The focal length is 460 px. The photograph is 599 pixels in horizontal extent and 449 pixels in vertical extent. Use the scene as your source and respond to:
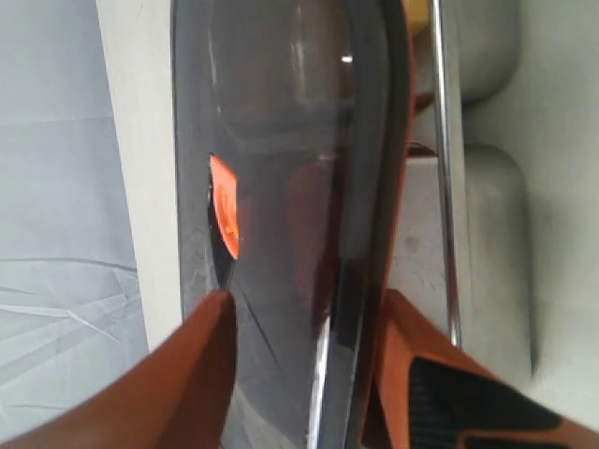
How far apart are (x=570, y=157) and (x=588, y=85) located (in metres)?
0.023

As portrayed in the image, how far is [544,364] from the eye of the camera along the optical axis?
0.559 ft

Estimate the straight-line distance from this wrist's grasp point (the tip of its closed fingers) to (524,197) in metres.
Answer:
0.097

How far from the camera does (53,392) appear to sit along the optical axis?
594 mm

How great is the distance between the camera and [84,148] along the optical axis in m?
0.584

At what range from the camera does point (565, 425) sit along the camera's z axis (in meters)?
0.063

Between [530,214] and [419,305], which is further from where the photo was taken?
[419,305]

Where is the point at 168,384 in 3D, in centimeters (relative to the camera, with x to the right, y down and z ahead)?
(-2.1, 2.9, 7.5)

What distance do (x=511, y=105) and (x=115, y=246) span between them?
566 millimetres

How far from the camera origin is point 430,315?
0.687 ft

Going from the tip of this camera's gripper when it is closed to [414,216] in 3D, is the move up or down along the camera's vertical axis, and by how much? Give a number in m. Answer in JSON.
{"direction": "up", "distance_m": 0.026}

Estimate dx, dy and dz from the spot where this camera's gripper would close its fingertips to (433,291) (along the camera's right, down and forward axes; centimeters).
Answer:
(5.9, 0.7, 8.6)

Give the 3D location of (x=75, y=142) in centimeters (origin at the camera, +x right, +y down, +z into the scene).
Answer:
(-27.7, -7.5, 57.8)

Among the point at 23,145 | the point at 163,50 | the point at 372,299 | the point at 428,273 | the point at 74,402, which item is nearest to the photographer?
the point at 372,299

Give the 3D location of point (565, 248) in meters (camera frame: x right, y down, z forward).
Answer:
(0.090, 0.015, 0.157)

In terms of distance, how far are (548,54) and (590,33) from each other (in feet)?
0.042

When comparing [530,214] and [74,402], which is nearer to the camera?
[530,214]

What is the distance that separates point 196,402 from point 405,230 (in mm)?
148

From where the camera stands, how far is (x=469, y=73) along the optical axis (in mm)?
162

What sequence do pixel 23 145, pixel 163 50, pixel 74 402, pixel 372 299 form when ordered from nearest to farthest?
pixel 372 299 → pixel 163 50 → pixel 23 145 → pixel 74 402

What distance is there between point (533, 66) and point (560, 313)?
0.086 m

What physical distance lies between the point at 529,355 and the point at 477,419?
12.9 centimetres

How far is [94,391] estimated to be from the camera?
625mm

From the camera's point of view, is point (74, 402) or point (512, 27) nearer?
point (512, 27)

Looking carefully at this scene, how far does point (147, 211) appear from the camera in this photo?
506mm

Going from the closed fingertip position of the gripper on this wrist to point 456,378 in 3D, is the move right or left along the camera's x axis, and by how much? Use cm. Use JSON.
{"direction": "right", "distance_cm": 2.4}

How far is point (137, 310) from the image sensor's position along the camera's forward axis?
0.648m
